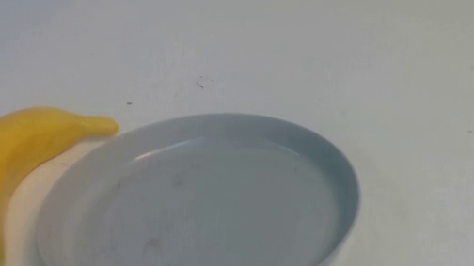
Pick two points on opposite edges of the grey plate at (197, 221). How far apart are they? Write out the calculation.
True size ≈ 18.0 cm
Edges: (37, 240), (358, 200)
Apparent size = √((358 - 37)² + (240 - 200)²) = 323 px
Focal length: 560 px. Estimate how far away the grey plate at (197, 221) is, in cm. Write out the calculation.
Depth = focal length · true size / apparent size = 560 · 18.0 / 323 = 31.2 cm
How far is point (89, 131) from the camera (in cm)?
39.9
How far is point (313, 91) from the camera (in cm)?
45.4
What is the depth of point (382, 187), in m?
0.361
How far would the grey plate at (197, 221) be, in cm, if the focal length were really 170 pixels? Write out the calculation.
Depth = focal length · true size / apparent size = 170 · 18.0 / 323 = 9.5 cm
